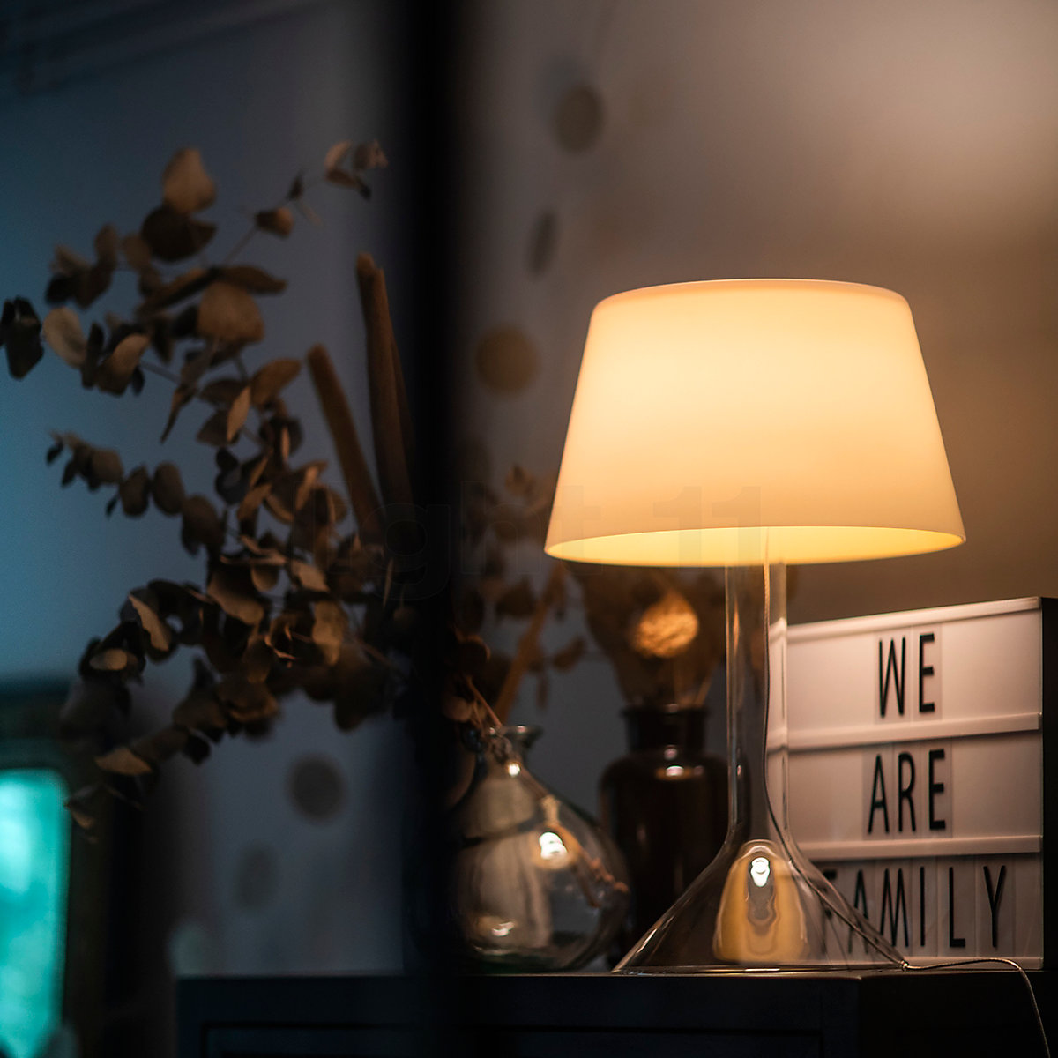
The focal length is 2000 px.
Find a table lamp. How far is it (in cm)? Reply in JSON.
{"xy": [751, 502], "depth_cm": 118.1}
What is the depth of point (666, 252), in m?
1.728
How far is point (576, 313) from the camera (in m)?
1.792
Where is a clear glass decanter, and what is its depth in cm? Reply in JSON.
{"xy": [529, 868], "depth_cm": 133.1}
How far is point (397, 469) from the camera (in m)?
1.414
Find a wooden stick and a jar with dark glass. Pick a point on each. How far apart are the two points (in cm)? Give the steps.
Wooden stick: pixel (382, 385), depth ≈ 139.9 cm
Jar with dark glass: pixel (662, 808), depth ≈ 154.1 cm
Difference across the image ≈ 37.7 cm
Depth difference = 154.1 − 139.9 = 14.2 cm
Total distance = √(difference across the image² + depth difference²) = √(37.7² + 14.2²) = 40.3 cm
